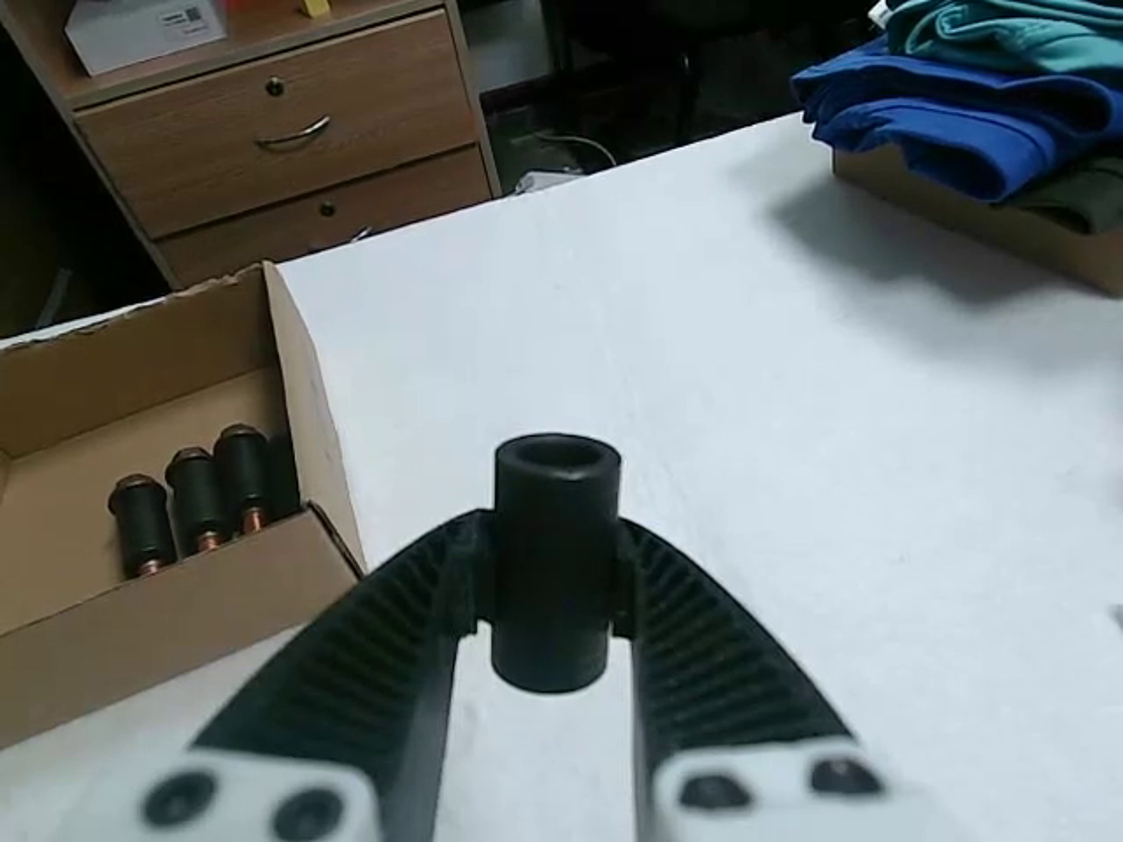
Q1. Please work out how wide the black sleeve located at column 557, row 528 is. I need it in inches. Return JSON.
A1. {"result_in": 0.8}

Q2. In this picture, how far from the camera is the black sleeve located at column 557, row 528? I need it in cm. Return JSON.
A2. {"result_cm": 12.3}

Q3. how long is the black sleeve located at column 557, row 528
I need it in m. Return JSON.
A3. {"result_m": 0.043}

